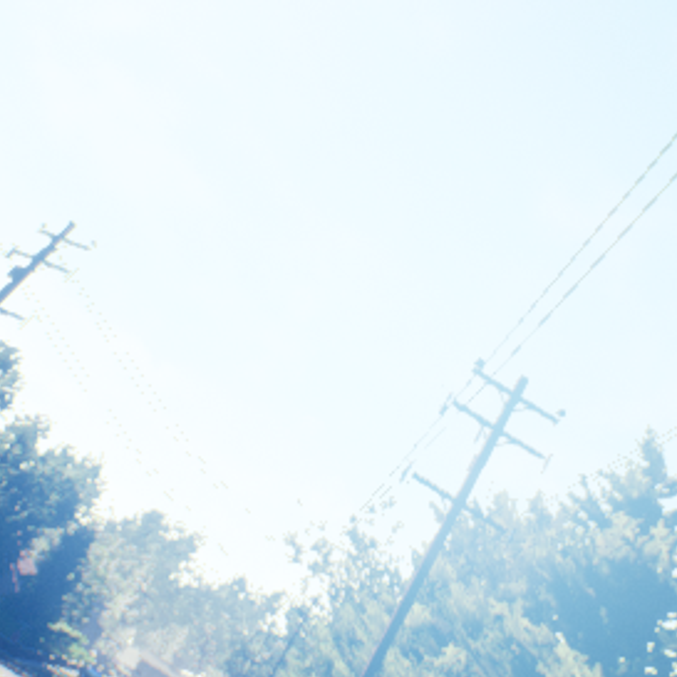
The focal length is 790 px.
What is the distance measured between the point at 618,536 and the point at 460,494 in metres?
3.72

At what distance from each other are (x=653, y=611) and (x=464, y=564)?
12.2 metres

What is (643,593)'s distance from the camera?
37.7ft

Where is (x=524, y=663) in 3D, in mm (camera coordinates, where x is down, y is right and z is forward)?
(4595, 2674, 10846)

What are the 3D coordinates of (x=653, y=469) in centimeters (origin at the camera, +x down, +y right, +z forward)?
(221, 523, 1250)

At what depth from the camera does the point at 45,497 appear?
63.0 m

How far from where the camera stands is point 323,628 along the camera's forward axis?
42.1 m

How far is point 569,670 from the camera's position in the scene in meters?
10.2

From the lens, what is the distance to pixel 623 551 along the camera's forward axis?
11.7m

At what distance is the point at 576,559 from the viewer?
12.1 m

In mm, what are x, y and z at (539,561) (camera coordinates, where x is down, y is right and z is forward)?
(3495, 3176, 11942)

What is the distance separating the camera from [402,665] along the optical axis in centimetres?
1706

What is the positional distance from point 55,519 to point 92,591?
15301mm

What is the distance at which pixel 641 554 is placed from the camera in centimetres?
1127

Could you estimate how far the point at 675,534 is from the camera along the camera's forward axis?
10916 mm
